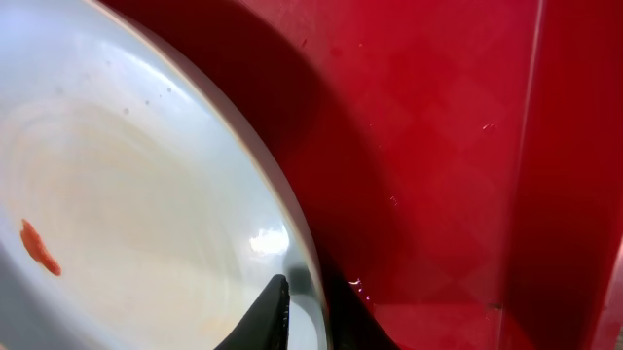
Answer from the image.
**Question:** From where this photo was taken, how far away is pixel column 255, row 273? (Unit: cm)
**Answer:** Its depth is about 10.2 cm.

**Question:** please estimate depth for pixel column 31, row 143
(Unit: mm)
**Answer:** Around 109 mm.

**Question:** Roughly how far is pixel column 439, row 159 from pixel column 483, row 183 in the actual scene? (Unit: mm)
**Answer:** I'd say 11 mm.

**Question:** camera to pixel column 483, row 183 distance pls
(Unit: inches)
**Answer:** I'd estimate 2.8 in.

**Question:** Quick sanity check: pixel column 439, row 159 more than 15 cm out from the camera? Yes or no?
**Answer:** no

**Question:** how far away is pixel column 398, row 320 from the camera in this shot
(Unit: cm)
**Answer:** I'd estimate 9.4 cm.

